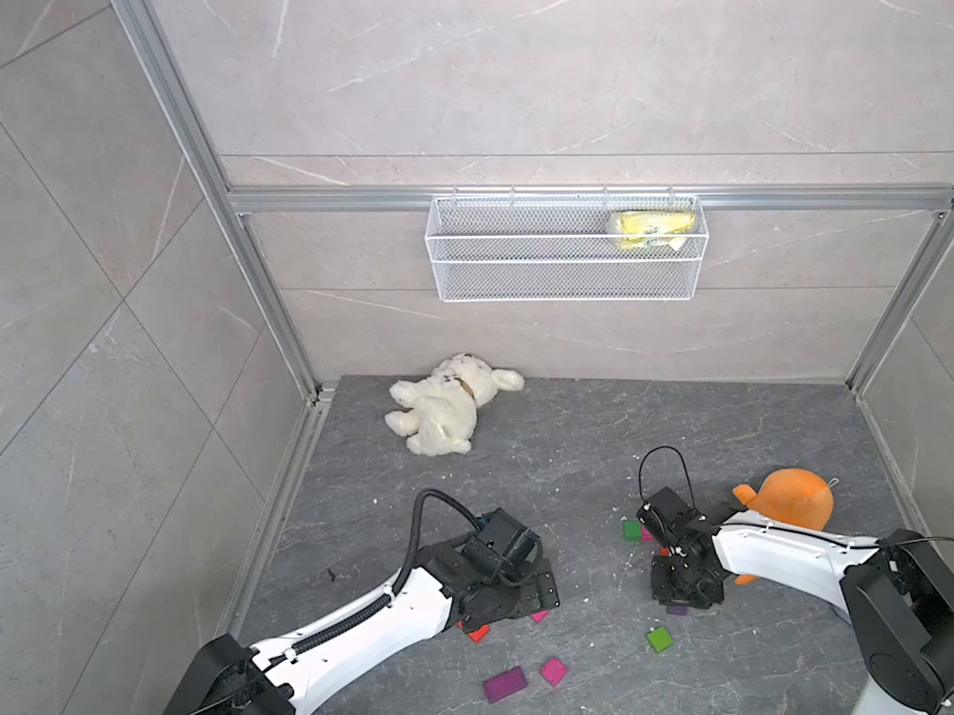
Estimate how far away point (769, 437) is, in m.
1.149
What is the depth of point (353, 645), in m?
0.487
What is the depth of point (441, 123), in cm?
86.2
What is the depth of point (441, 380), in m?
1.101
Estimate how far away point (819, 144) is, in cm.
88.9
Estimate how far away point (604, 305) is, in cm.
111.6
